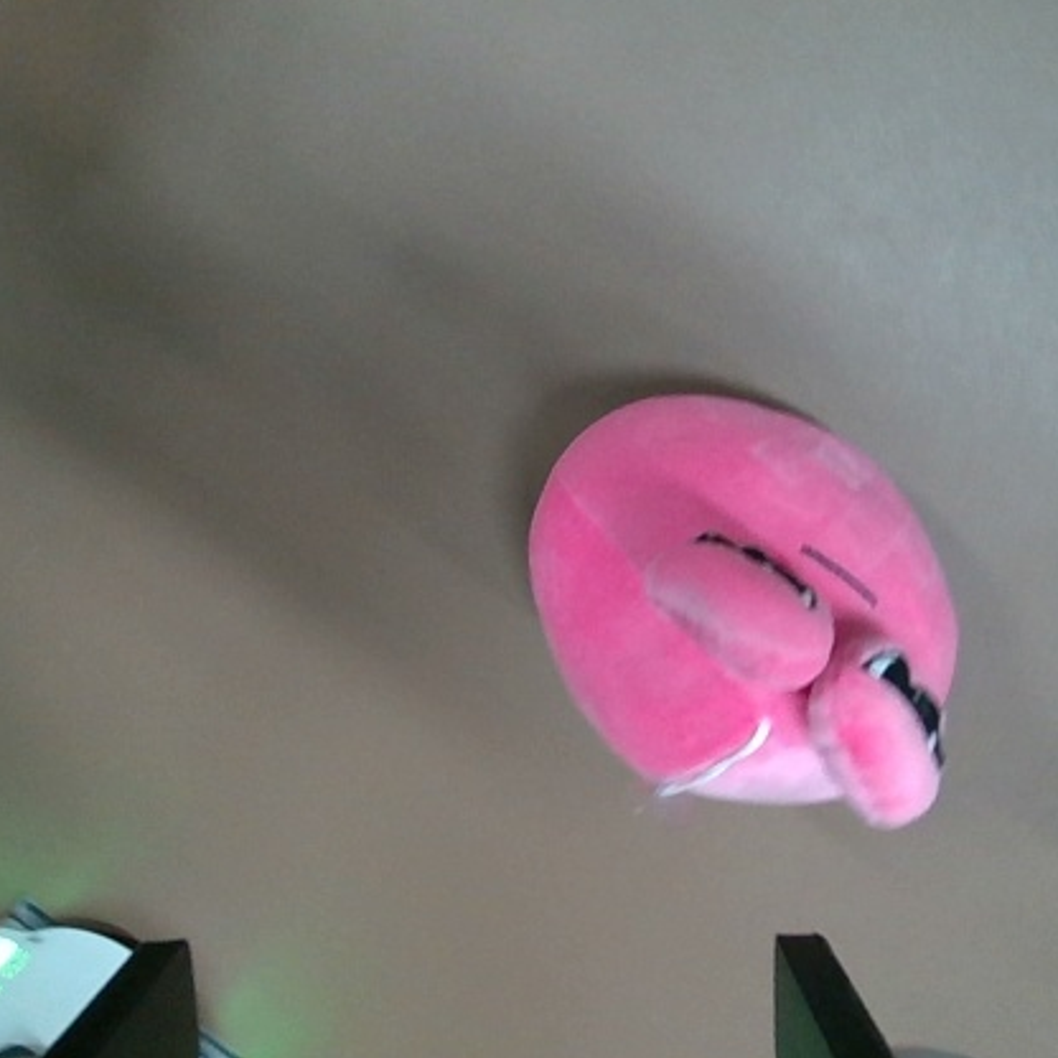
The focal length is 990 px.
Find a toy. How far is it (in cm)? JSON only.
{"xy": [743, 604], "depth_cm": 28.6}
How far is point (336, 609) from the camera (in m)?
0.533
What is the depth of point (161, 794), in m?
0.606
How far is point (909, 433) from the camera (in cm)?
43.7
